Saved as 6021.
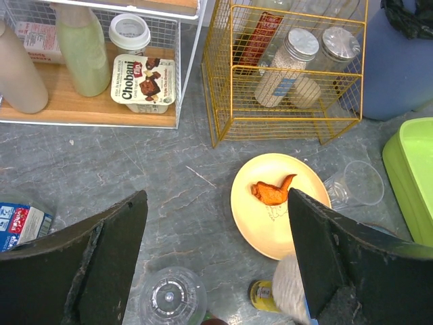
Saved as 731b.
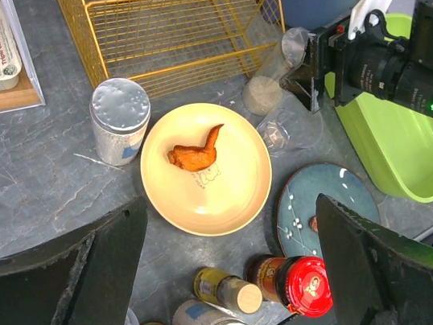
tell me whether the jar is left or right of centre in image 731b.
right
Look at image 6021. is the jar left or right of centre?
right
